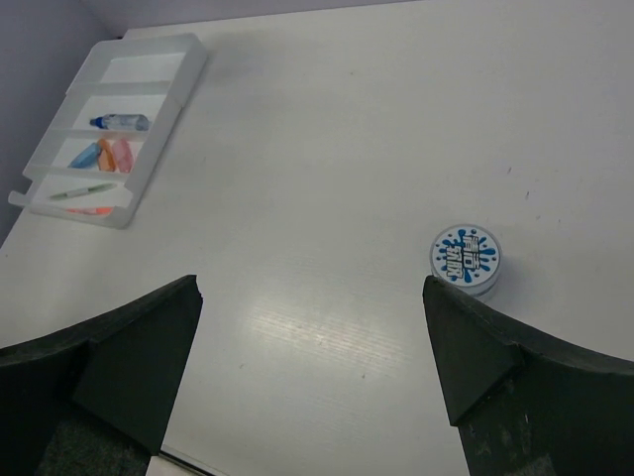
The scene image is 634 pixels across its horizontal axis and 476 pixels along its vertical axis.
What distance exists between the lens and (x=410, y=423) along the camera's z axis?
0.376m

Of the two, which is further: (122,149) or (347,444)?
(122,149)

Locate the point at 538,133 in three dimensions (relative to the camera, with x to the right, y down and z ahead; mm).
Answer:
(249, -119, 451)

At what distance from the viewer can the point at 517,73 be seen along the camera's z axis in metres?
0.491

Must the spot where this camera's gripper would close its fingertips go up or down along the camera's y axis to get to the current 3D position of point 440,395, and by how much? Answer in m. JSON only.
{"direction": "down", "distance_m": 0.137}

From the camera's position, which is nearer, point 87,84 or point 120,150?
point 120,150

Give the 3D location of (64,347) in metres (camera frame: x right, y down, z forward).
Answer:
(-0.053, 0.023, 0.079)

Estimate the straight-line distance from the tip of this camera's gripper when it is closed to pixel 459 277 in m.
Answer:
0.236

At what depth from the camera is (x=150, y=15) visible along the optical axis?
31.38 inches

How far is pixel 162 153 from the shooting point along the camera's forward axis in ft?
2.125

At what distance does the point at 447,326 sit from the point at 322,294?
344 millimetres

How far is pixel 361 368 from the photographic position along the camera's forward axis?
41.1 centimetres

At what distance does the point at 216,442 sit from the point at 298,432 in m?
0.099

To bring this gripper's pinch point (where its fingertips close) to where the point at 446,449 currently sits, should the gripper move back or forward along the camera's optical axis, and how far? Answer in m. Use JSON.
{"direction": "forward", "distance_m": 0.209}

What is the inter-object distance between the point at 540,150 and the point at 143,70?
0.720 m

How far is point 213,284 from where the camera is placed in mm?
513

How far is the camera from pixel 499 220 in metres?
0.426

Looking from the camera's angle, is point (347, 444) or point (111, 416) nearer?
point (111, 416)

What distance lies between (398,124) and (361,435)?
14.86 inches

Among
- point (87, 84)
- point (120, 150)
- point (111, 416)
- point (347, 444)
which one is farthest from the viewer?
point (87, 84)

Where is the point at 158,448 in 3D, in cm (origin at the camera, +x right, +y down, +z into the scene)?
(-5.0, 6.3, 11.4)

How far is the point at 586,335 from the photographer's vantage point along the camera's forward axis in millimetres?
358

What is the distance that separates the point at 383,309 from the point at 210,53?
579 mm

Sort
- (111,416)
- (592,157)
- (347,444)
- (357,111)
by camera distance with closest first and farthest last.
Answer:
1. (111,416)
2. (347,444)
3. (592,157)
4. (357,111)

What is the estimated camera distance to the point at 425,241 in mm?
443

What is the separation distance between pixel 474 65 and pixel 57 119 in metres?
0.745

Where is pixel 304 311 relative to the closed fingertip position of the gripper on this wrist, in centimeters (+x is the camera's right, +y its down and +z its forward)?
(-1.9, 7.1, 30.7)
